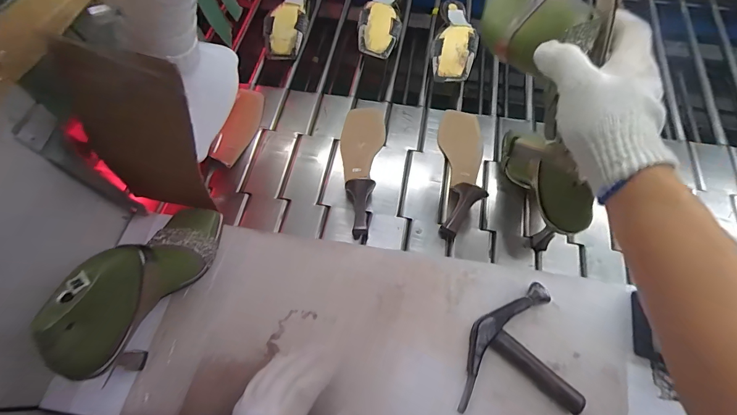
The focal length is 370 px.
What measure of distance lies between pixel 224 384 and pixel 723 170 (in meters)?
0.814

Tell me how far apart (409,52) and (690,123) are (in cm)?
72.8

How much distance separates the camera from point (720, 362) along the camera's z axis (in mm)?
243

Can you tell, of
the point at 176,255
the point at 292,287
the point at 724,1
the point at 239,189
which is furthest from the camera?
the point at 724,1

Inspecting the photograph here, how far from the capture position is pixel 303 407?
34.7 centimetres

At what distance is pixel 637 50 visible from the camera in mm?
312

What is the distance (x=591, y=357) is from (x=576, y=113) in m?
0.296

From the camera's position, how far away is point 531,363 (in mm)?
411

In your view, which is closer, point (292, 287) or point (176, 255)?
point (176, 255)

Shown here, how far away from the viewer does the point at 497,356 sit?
419 millimetres

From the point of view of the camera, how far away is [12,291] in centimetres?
36.9

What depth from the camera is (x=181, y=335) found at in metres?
0.442

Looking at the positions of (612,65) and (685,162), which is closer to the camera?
(612,65)

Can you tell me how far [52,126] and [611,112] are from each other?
52.0 centimetres

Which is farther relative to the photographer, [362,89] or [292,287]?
[362,89]

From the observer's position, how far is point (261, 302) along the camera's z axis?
45.6 centimetres

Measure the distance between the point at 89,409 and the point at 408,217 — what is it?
1.504 feet

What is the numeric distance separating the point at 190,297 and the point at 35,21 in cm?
32.2

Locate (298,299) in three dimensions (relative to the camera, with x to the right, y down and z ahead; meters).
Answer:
(-0.088, 0.115, 0.459)

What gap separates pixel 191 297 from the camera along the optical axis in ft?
1.510

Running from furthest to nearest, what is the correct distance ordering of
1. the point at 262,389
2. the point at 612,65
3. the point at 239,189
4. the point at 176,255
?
the point at 239,189 > the point at 176,255 > the point at 262,389 > the point at 612,65

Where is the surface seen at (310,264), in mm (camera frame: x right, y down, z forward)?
(-76, 75, 481)

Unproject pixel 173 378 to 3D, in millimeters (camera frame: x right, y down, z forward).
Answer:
(-229, 201, 430)
